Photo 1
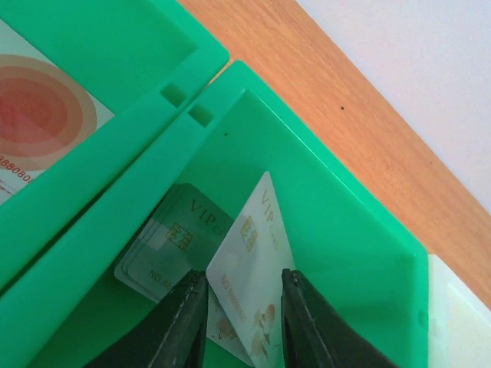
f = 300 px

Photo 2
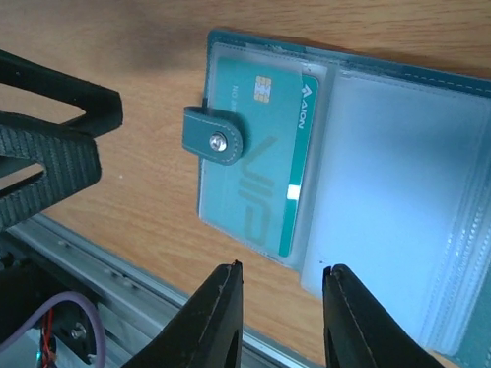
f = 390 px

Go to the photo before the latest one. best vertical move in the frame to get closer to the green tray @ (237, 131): up
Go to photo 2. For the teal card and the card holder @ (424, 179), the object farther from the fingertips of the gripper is the teal card.
